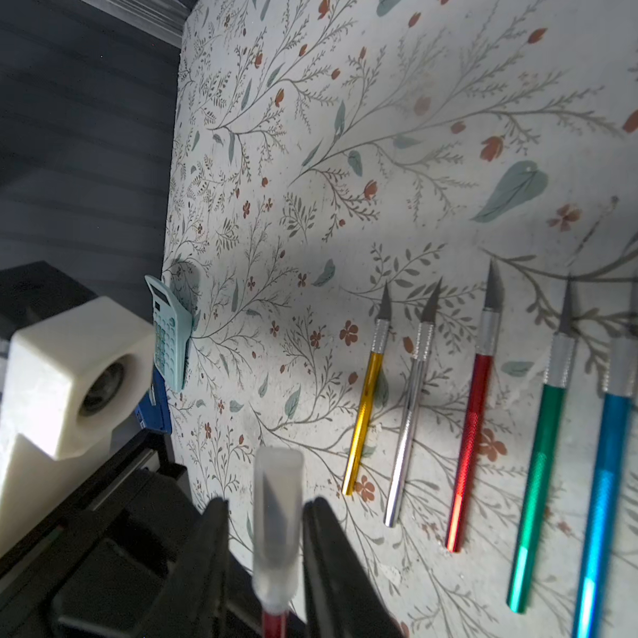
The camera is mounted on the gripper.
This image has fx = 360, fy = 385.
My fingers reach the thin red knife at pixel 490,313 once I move 10.3 centimeters right, 1.2 centimeters up and 9.0 centimeters forward.
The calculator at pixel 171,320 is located 41.8 centimeters from the end effector's fingertips.
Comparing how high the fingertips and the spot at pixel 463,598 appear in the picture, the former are higher.
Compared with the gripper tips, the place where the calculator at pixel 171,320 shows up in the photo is higher.
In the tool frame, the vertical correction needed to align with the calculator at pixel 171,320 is 13.8 centimeters down.
